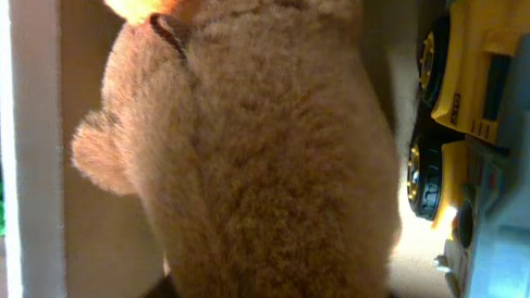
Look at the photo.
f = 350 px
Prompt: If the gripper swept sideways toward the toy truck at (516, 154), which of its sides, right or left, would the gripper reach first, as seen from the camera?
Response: left

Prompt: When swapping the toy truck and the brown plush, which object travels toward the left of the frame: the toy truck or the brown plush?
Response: the toy truck

